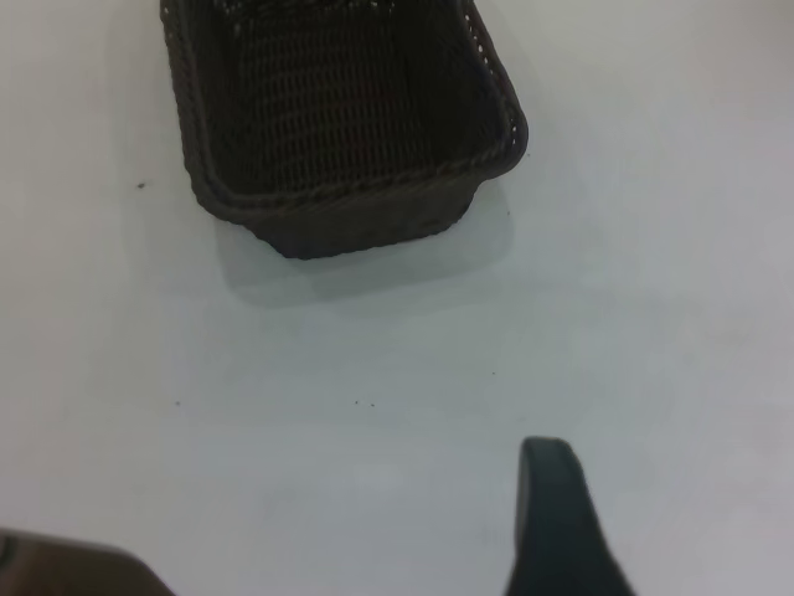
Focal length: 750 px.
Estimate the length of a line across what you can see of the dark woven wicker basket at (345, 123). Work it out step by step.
Actual span ≈ 19.4 cm
Opposite edges: (181, 129), (526, 129)
Span in the image = 526 − 181 = 345 px
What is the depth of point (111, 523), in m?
0.415
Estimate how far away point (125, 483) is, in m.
0.426
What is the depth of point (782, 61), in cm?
60.5
